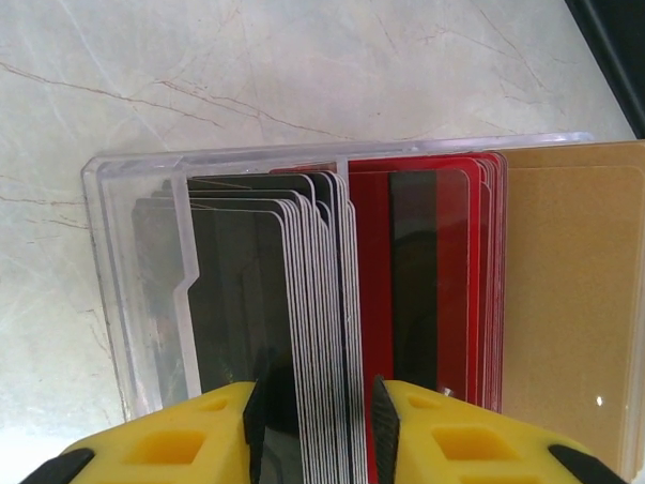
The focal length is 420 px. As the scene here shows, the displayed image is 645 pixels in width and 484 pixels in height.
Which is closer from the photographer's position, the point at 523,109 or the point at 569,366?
the point at 569,366

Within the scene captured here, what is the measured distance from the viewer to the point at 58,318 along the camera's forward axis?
0.113m

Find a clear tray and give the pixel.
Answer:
(114, 265)

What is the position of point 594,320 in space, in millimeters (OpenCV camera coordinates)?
(64, 18, 100)

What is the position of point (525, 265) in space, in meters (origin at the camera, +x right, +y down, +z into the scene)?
(0.051, 0.006, 0.106)

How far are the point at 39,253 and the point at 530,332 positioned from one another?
0.130m

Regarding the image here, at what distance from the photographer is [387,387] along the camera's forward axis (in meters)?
0.083

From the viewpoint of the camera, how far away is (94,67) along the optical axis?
0.109 metres

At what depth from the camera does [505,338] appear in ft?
0.365

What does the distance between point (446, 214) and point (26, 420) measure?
0.124 metres

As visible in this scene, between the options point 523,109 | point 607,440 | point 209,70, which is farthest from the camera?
point 523,109

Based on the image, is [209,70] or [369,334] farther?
[209,70]

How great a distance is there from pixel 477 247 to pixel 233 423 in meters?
0.061

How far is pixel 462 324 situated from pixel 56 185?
0.108 meters

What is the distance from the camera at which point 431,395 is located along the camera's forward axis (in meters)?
0.080

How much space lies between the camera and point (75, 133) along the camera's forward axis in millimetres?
109

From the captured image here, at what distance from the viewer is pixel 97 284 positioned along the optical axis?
0.117 m

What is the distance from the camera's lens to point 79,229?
11.3cm
